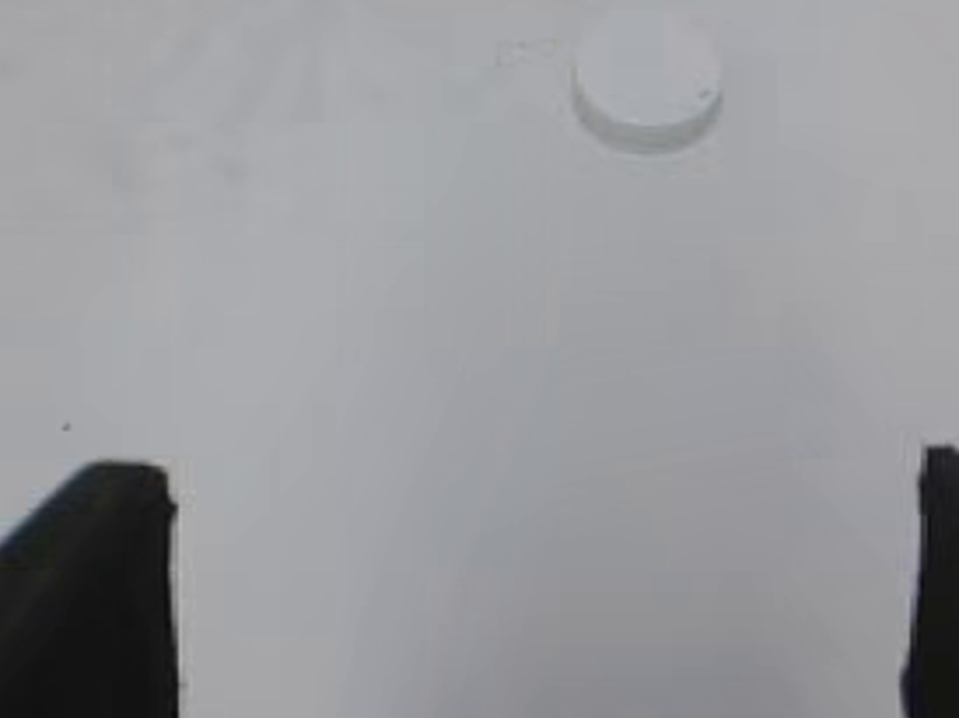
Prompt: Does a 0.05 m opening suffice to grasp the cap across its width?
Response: Yes.

